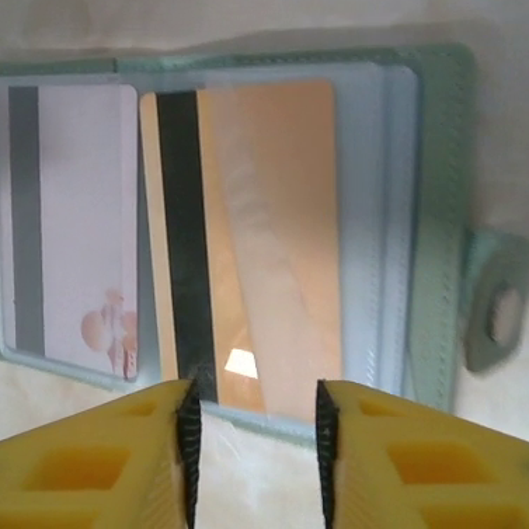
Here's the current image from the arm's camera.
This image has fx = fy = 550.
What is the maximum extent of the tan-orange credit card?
8.8 cm
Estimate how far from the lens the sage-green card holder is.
12.7 cm
